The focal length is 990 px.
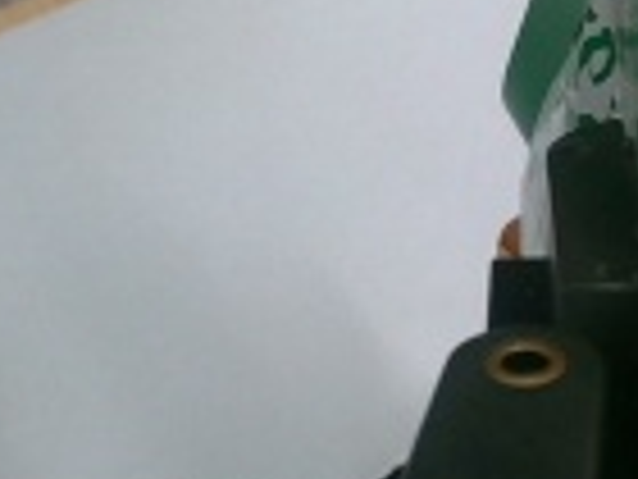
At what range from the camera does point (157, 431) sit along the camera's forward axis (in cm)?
40.0

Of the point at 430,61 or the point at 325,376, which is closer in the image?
the point at 325,376

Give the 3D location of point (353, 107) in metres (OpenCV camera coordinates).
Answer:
(0.017, -0.062, 0.470)

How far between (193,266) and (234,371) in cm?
5.3

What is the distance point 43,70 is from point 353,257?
0.192 meters

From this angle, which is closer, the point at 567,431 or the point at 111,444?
the point at 567,431

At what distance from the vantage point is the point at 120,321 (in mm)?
428

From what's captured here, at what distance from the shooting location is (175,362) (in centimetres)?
41.4

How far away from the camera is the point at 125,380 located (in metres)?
0.414

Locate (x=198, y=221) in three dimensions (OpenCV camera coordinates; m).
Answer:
(-0.049, -0.009, 0.449)

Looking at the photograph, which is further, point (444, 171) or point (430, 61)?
point (430, 61)

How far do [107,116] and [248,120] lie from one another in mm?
67

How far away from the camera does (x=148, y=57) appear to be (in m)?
0.508

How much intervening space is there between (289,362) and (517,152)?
136 mm

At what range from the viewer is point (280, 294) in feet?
1.385

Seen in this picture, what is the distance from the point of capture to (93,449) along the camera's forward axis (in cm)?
40.0

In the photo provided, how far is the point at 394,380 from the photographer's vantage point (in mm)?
392

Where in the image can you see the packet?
(585,29)
